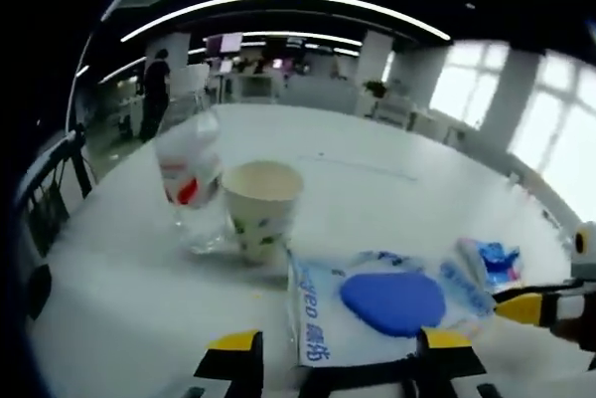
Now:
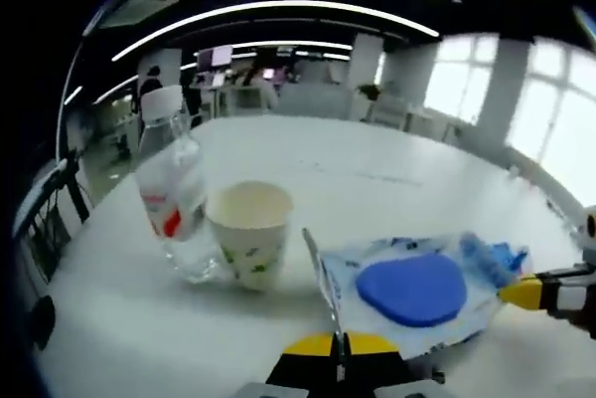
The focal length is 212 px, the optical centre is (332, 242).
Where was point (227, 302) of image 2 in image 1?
[231, 274]
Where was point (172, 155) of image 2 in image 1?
[194, 127]
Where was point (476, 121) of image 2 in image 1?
[479, 126]
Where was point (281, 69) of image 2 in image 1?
[289, 60]
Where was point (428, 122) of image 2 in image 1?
[432, 124]
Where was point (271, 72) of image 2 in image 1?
[280, 62]
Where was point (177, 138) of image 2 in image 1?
[199, 113]
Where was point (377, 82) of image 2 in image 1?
[385, 80]
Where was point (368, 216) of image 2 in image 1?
[368, 205]
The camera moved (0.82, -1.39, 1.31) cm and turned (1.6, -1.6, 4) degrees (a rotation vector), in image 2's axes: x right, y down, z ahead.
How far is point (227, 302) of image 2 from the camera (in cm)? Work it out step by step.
In image 1: (231, 274)
Lens distortion: too large to triangulate
Depth ~ 17.5 cm
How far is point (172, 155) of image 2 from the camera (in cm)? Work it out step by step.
In image 1: (194, 127)
Lens distortion: too large to triangulate
Depth ~ 10.6 cm
